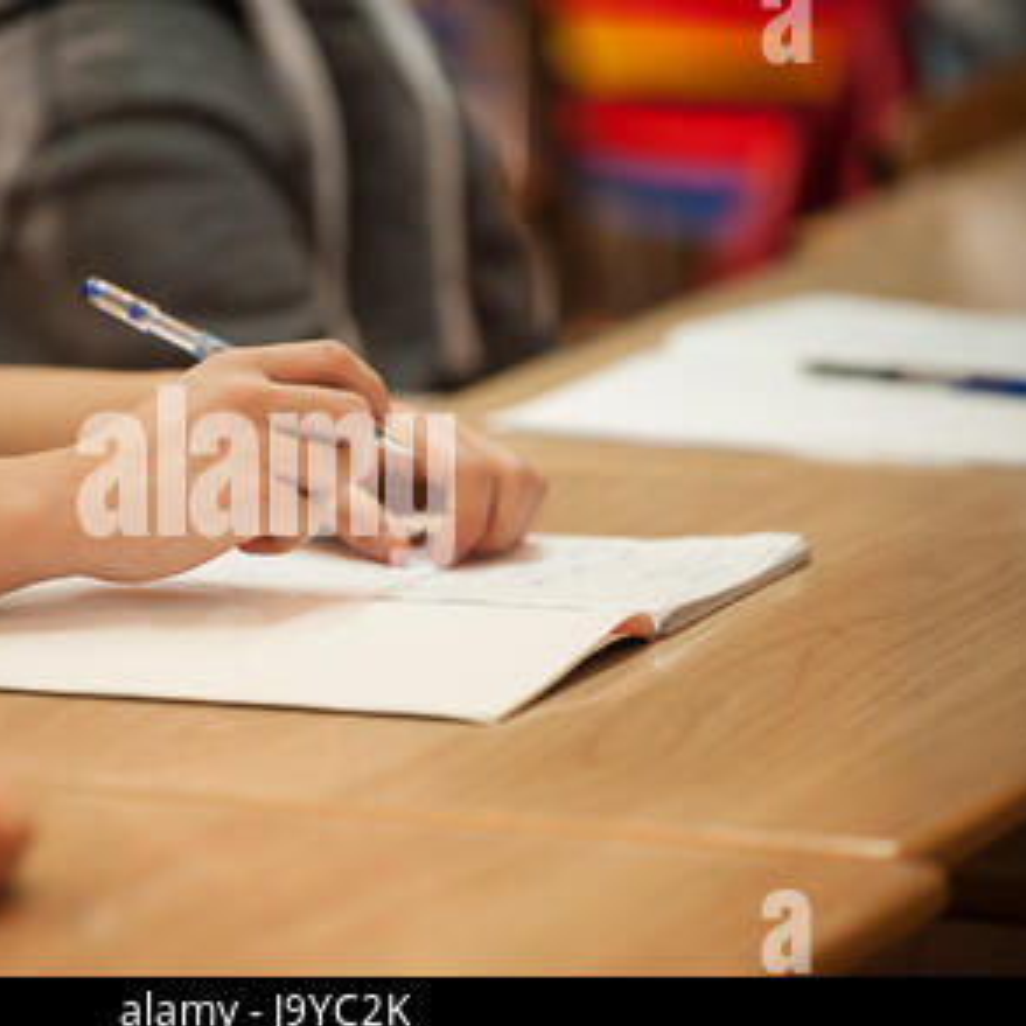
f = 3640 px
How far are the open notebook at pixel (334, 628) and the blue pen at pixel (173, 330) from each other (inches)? 5 inches
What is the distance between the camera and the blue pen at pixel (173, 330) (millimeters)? 1143 millimeters
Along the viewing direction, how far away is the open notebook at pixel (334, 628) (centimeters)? 107 centimeters
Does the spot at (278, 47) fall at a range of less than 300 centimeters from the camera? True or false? true
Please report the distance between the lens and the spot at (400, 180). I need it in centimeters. 170 centimeters
